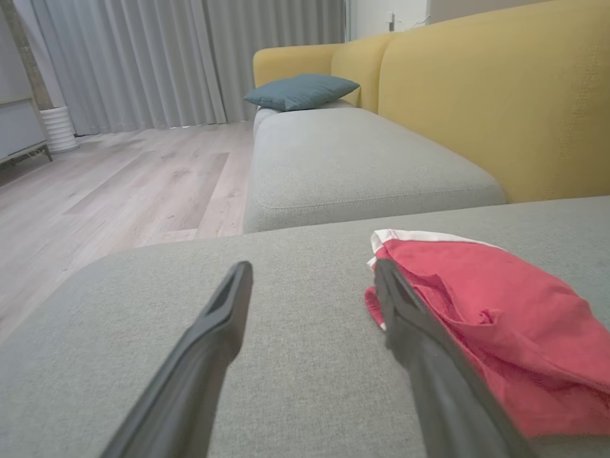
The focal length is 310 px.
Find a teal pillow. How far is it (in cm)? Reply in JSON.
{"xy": [301, 93], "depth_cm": 155.5}
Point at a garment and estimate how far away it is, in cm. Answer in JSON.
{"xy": [569, 388], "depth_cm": 16.6}
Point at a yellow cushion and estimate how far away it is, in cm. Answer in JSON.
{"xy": [553, 88], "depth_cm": 55.6}
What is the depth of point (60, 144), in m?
2.675
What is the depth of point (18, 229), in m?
1.377
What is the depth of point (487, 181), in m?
0.663
